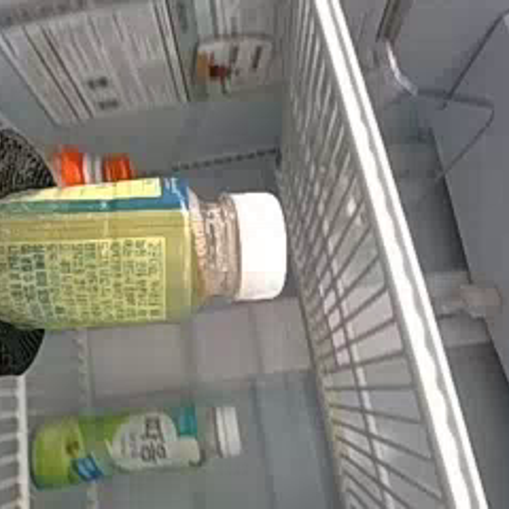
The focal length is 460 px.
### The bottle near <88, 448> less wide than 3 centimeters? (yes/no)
No

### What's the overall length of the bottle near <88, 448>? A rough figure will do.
About 17 centimeters

